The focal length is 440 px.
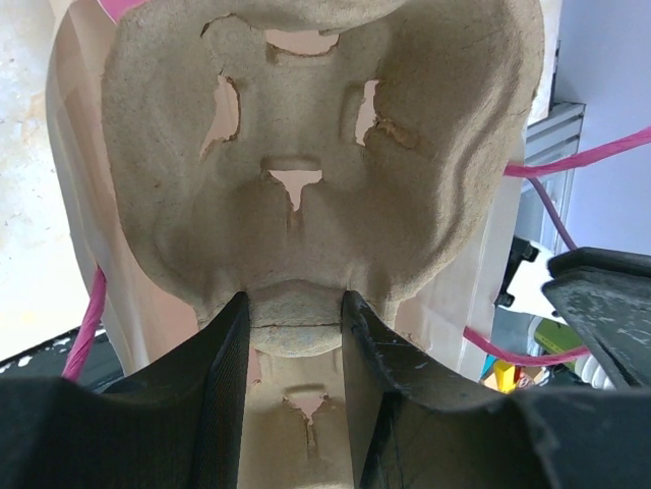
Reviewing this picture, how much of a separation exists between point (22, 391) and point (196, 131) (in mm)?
106

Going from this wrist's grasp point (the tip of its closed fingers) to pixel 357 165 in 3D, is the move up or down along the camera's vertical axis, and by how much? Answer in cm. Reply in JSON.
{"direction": "up", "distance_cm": 4.7}

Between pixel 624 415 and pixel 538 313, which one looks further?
pixel 538 313

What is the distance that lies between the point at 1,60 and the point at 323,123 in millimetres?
257

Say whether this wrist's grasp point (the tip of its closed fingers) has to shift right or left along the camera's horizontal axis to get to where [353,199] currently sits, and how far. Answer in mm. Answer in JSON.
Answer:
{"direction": "right", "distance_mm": 19}

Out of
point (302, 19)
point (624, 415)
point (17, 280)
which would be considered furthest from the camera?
point (17, 280)

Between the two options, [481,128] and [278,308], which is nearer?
[481,128]

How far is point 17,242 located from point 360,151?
0.30 meters

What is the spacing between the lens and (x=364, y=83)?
140 mm

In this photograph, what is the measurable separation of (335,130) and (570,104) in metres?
0.61

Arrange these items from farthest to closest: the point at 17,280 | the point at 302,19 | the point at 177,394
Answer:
the point at 17,280 → the point at 302,19 → the point at 177,394

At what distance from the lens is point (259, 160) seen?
148 mm

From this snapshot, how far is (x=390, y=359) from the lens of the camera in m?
0.09

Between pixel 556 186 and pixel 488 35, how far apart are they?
64.6 cm

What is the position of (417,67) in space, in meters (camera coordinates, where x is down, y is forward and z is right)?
(-0.049, 0.125, 0.026)

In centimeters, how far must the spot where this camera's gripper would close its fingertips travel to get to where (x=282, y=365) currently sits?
3.0

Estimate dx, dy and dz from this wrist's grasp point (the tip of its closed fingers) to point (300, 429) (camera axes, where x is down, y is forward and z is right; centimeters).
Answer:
(5.4, 2.6, 0.0)

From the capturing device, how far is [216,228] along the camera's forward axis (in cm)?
14.1

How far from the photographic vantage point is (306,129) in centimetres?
14.7

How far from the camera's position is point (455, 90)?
118 mm

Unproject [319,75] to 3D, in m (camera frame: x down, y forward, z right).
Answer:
(-0.053, 0.137, -0.002)

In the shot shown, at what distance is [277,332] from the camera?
145 millimetres

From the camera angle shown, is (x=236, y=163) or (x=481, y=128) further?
(x=236, y=163)

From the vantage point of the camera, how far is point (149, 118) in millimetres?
110

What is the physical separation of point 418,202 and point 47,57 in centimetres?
28.5

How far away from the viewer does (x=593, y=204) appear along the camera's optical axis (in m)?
0.69

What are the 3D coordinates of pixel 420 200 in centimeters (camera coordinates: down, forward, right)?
(-1.3, 13.4, 2.8)
